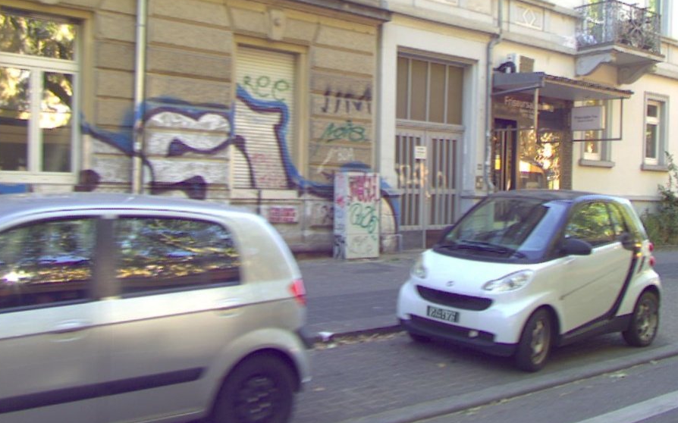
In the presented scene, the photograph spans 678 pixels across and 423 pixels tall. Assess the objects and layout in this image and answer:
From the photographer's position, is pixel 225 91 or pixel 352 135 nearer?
pixel 225 91

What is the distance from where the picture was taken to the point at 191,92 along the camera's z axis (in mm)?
11118

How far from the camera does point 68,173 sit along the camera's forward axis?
1049cm

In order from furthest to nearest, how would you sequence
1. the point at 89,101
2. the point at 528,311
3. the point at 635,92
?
1. the point at 635,92
2. the point at 89,101
3. the point at 528,311

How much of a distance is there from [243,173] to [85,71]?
3.02 m

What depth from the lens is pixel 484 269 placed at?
22.8 ft

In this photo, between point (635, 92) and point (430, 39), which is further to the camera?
point (635, 92)

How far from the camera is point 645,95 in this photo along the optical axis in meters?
20.1

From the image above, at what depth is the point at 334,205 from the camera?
1298 cm

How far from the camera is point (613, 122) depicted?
19165mm

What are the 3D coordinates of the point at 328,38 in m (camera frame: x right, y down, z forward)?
(-0.20, -2.86, 12.84)

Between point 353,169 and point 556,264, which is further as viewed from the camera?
point 353,169

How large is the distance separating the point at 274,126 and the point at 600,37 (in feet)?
30.3

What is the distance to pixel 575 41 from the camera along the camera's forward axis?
17862mm

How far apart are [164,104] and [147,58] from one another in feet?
2.22

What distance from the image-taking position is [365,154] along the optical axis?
44.1 ft

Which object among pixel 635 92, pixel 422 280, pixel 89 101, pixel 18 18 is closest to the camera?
pixel 422 280

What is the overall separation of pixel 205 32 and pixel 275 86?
169 centimetres

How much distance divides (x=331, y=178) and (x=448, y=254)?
228 inches

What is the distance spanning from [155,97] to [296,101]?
9.08 feet

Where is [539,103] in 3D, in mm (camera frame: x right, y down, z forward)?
(3927, -2044, 15023)

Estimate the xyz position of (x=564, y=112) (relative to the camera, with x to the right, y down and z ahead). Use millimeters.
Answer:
(5208, -2218, 17758)

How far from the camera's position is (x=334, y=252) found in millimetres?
13034
